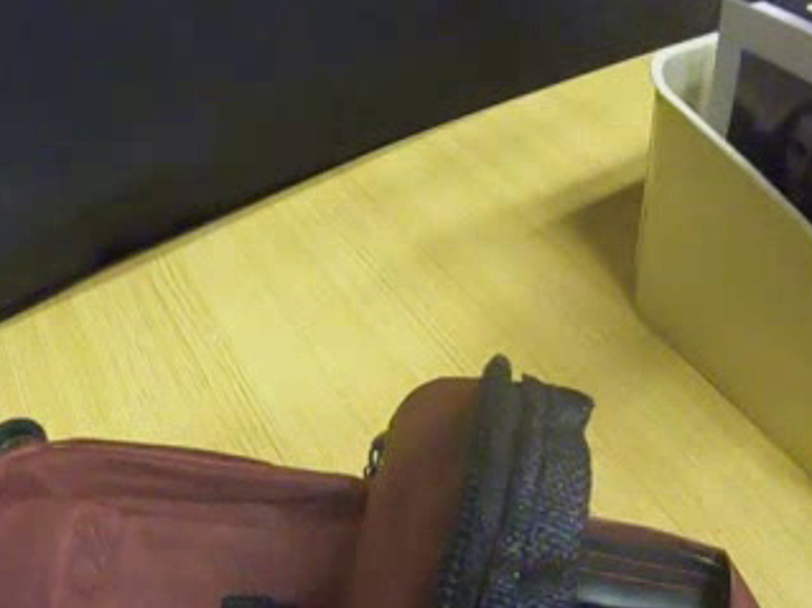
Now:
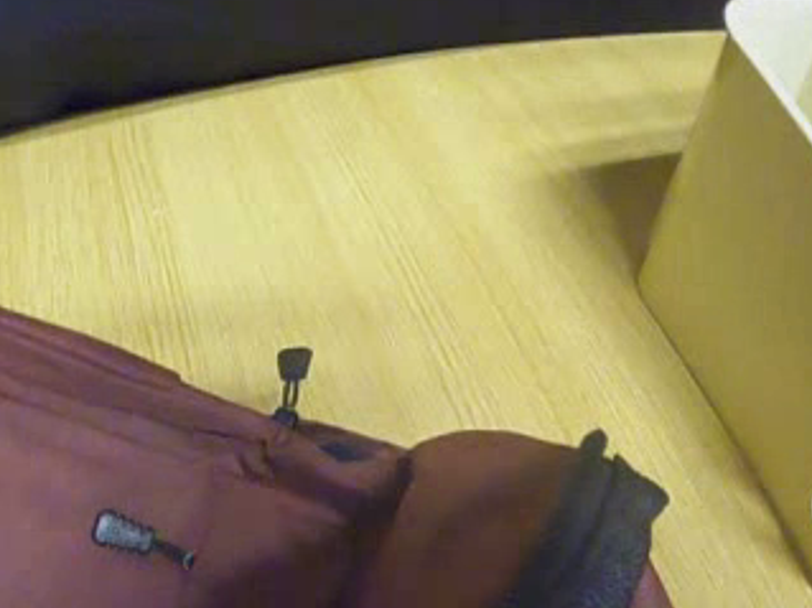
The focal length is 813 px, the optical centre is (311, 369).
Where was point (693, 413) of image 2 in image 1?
[708, 404]
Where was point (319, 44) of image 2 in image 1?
[307, 156]
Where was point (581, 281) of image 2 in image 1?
[585, 312]
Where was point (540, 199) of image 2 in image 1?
[534, 251]
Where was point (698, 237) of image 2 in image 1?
[671, 251]
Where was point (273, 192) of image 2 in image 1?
[307, 294]
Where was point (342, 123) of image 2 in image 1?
[345, 220]
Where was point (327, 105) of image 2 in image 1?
[327, 207]
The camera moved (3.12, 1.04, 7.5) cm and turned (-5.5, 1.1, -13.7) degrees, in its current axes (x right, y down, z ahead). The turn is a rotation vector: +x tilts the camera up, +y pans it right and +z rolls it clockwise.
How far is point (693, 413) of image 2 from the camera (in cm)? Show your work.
Same point in image 1: (708, 404)
Lens distortion: too large to triangulate
Depth: about 40.4 cm
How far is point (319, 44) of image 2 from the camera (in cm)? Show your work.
Same point in image 1: (307, 156)
Lens distortion: too large to triangulate
Depth: about 51.2 cm
